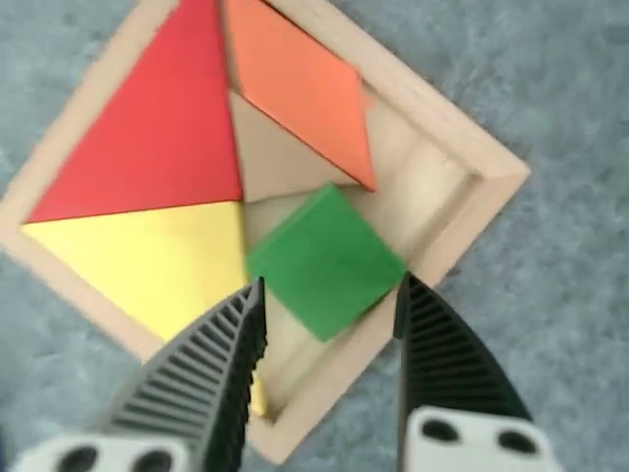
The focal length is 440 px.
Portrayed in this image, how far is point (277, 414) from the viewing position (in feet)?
0.468

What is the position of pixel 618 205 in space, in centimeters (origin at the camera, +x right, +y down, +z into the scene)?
(9.4, -1.0, 13.7)

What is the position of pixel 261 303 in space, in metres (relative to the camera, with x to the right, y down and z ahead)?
(-0.013, 0.017, 0.115)

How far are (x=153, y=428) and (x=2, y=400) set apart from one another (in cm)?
11.5

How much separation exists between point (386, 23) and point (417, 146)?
38 millimetres

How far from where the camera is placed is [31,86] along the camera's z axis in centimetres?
14.4

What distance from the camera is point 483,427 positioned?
7.4cm

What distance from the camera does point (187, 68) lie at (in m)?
0.133

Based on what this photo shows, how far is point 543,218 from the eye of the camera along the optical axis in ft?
0.455

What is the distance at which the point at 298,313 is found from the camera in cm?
13.7

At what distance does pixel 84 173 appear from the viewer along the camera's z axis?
138 mm

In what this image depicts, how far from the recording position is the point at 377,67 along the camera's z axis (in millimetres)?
132

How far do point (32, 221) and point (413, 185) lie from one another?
0.120m

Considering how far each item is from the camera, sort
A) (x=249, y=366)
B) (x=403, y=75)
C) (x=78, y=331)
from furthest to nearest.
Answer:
1. (x=78, y=331)
2. (x=403, y=75)
3. (x=249, y=366)

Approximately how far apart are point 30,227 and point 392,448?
0.137 metres

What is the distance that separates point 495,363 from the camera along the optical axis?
91mm

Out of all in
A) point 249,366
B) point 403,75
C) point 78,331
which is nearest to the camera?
point 249,366

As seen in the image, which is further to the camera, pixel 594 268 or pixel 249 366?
pixel 594 268

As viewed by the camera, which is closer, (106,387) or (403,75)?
(403,75)

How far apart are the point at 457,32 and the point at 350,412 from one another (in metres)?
0.125

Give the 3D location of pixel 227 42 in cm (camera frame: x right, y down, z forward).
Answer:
(-2.5, -5.7, 13.1)

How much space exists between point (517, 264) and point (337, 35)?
0.291ft

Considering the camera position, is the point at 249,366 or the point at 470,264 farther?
the point at 470,264
